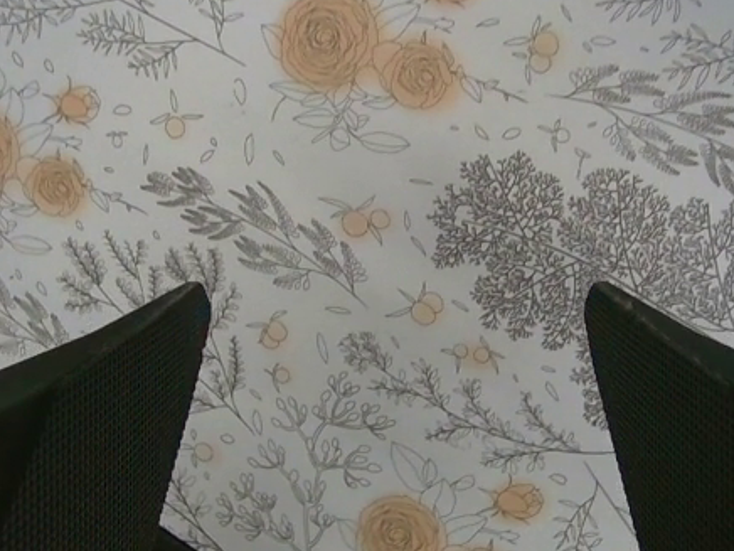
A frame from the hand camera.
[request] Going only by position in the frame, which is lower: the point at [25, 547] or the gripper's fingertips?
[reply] the point at [25, 547]
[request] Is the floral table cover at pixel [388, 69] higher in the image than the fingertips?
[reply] yes
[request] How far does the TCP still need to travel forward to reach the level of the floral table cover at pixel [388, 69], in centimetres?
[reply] 14
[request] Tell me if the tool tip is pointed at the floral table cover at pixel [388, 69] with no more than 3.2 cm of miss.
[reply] no
